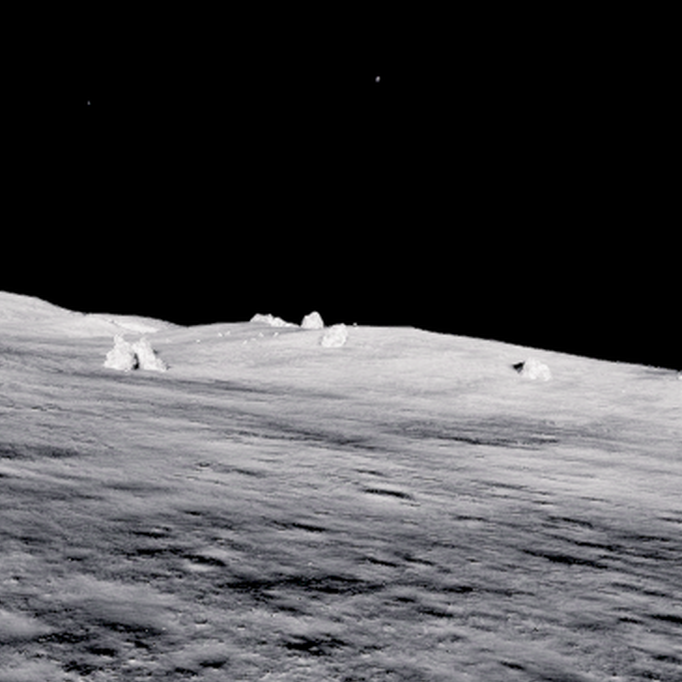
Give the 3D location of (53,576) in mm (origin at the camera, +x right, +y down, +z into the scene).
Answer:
(-4634, 3796, 9310)

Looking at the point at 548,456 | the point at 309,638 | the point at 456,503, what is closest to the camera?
the point at 309,638

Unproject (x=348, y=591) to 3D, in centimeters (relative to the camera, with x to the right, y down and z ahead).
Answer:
(8, 437, 1047)

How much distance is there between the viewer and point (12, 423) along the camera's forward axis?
75.9ft

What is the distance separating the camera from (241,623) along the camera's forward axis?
865cm

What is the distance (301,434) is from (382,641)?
2095 cm

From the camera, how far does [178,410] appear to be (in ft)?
109

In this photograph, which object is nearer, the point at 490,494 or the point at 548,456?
the point at 490,494

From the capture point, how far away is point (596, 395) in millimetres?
63592

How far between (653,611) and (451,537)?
4.57m

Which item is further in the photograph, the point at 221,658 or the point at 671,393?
the point at 671,393

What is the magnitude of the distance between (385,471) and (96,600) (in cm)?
1500

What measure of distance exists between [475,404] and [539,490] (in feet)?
104

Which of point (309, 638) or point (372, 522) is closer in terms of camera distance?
point (309, 638)

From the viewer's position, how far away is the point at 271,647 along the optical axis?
26.5 feet

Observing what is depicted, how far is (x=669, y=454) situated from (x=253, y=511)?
32.6 meters

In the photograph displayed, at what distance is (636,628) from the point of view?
1063cm

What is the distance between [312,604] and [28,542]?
536cm

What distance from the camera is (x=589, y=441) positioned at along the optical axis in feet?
132

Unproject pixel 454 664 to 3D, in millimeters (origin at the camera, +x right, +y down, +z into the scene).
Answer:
(1510, 4428, 8362)

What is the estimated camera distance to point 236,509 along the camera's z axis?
1491cm

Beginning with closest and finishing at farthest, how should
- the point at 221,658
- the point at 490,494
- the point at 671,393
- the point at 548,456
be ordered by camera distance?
the point at 221,658
the point at 490,494
the point at 548,456
the point at 671,393

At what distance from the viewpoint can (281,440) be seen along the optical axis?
27042 mm
